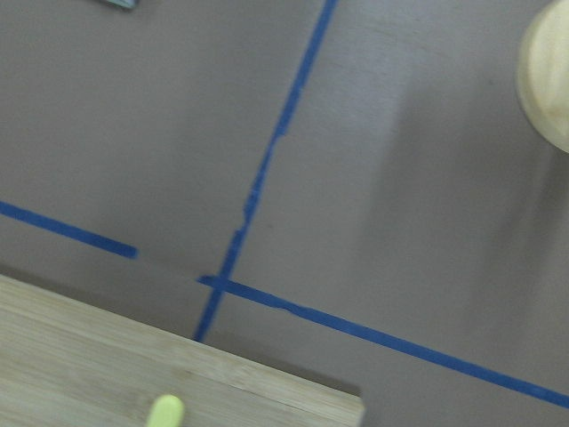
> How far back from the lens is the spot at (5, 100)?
332 mm.
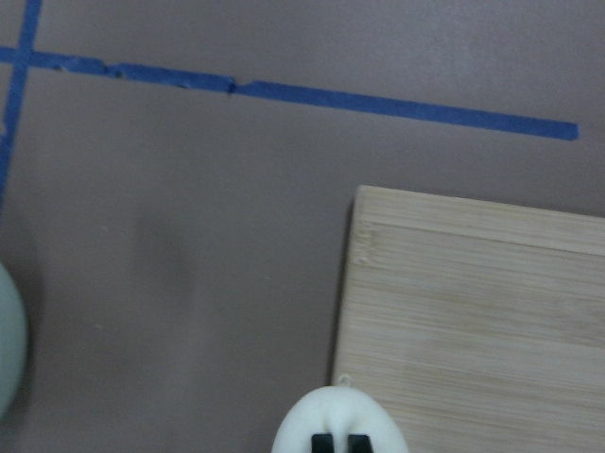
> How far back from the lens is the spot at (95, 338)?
245 mm.
